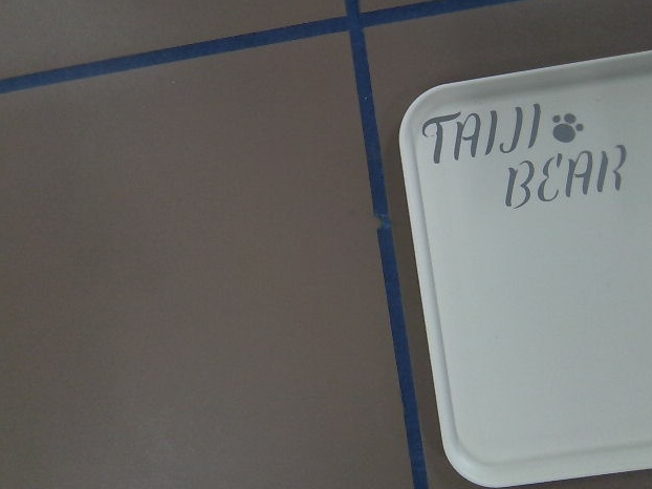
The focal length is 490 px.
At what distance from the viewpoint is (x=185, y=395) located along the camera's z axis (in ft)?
1.136

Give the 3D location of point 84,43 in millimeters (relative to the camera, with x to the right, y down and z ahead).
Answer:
(-171, -142, 345)

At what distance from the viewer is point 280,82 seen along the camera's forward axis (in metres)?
0.336

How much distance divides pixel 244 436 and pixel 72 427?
0.416 feet

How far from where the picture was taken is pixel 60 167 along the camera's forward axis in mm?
348

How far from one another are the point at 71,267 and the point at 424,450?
28.0 centimetres

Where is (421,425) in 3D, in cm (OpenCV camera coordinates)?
(6.6, 12.5, 33.5)

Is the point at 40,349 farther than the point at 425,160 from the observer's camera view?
Yes

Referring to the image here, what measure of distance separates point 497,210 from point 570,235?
0.051 metres

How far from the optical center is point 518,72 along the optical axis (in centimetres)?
31.7

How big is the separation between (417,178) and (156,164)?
182mm

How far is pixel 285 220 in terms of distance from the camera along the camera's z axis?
1.111 feet

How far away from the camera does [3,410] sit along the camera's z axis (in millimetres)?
356

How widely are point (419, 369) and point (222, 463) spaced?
0.155 meters

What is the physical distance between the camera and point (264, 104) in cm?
33.7

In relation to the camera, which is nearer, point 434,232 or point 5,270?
point 434,232

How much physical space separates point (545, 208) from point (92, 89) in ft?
1.060

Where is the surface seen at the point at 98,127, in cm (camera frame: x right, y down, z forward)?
(-16.1, -8.3, 34.6)

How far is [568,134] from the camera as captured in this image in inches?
12.69

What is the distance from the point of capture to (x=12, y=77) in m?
0.349
